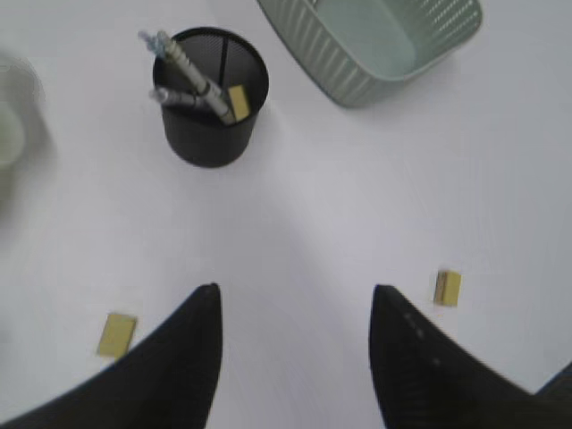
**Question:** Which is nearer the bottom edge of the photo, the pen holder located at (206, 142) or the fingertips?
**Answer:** The fingertips are nearer the bottom of the photo than the pen holder located at (206, 142).

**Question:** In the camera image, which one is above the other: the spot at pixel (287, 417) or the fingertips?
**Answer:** In the camera image, the fingertips are above the spot at pixel (287, 417).

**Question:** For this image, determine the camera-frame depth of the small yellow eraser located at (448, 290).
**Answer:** Estimated at 0.413 metres.

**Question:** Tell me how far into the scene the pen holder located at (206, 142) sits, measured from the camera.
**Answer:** That's 0.343 metres.

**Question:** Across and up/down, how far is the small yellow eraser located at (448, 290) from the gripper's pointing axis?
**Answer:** Move 0.148 metres right and 0.155 metres down.

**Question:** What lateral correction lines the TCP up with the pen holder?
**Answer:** 0.066 metres left, more or less.

